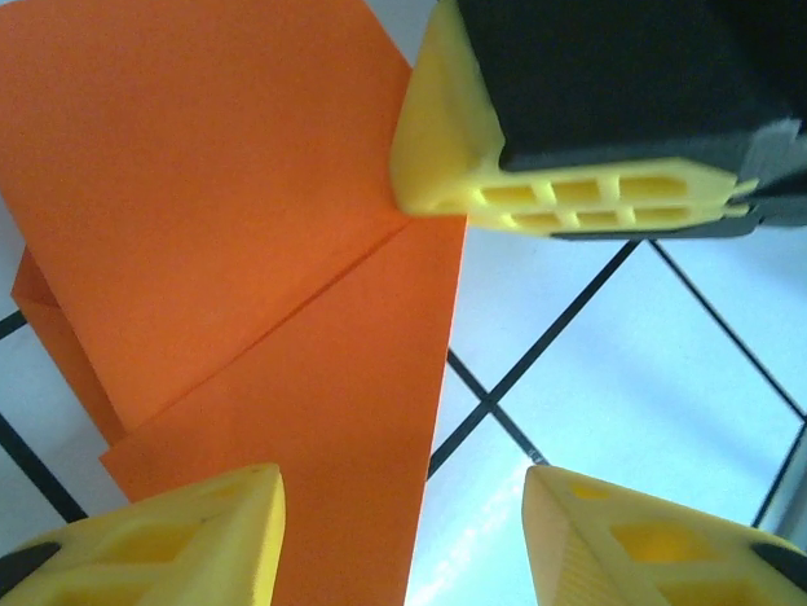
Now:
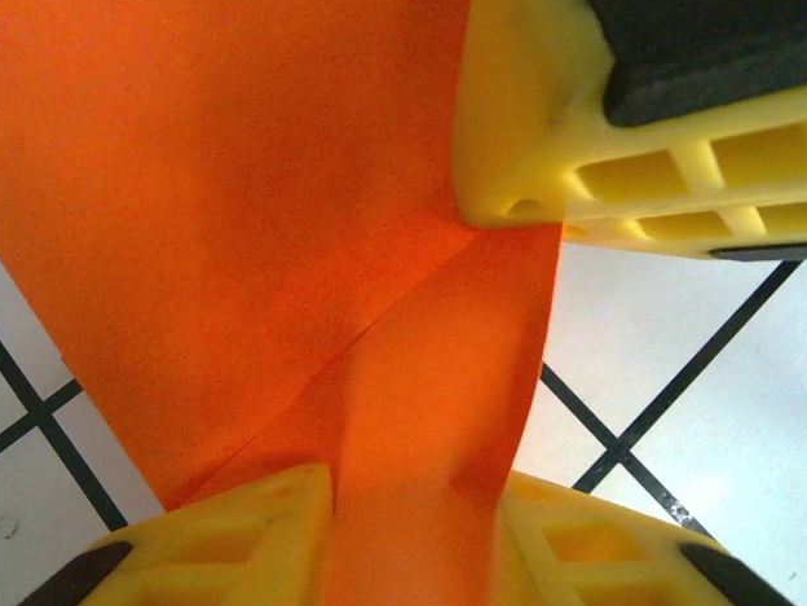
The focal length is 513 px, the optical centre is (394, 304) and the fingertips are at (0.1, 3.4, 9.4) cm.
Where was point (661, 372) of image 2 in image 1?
[523, 340]
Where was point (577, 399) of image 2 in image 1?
[460, 362]
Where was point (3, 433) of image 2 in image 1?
out of view
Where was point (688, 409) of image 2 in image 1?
[541, 370]
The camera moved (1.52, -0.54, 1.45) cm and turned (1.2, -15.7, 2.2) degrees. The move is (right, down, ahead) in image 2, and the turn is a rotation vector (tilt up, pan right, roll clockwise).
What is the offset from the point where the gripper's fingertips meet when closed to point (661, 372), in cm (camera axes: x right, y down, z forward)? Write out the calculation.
In image 1: (523, 340)
Lens distortion: small, but the parallax is too slight for a reliable depth
Depth ≈ 13.3 cm
Right of the camera = (x − centre x) × depth ÷ focal length = (661 − 394) × 13.3 ÷ 513 = 6.9 cm
Down from the camera = (y − centre y) × depth ÷ focal length = (372 − 304) × 13.3 ÷ 513 = 1.8 cm
From the fingertips = (right, down, depth) − fingertips = (6.9, 1.8, 13.3) − (0.1, 3.4, 9.4) = (6.8, -1.6, 3.9) cm
Is that point where the fingertips would close? no
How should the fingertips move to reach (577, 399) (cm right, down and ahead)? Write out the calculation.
In image 1: (460, 362)
Lens distortion: small
Corrected for the turn = (460, 362) rotated by (-1.2, 15.7, -2.2) degrees = (615, 372)
Parallax in x = 615 − 577 = 38 px
Pixels from centre = 615 − 394 = 221 px
Depth = (focal length × move right − pixels from centre × move ahead) ÷ parallax = (513 × 1.52 − 221 × 1.45) ÷ 38 = (779.76 − 320.45) ÷ 38 = 459.31 ÷ 38 = 12.1 cm
Right of the camera = (x − centre x) × depth ÷ focal length = (577 − 394) × 12.1 ÷ 513 = 4.3 cm
Down from the camera = (y − centre y) × depth ÷ focal length = (399 − 304) × 12.1 ÷ 513 = 2.2 cm
From the fingertips = (right, down, depth) − fingertips = (4.3, 2.2, 12.1) − (0.1, 3.4, 9.4) = (4.2, -1.2, 2.7) cm
Is that point where the fingertips would close? no
